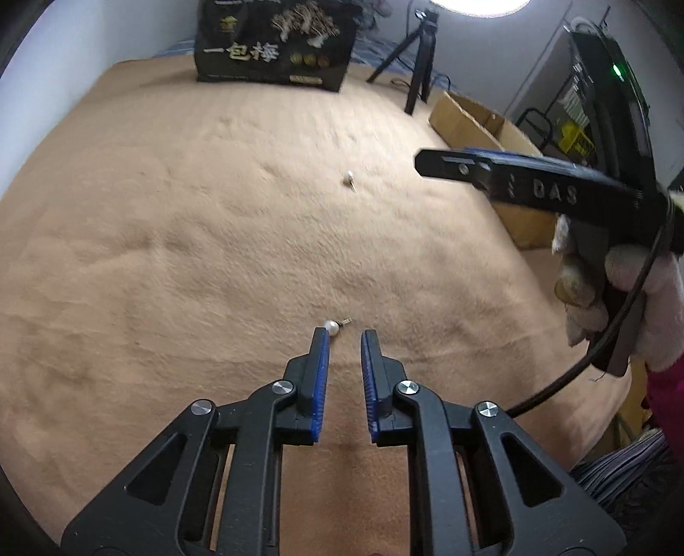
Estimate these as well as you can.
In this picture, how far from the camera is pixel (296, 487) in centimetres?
10.2 cm
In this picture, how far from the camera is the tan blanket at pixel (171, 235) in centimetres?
15.4 cm
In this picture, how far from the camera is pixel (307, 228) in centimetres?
18.5 cm
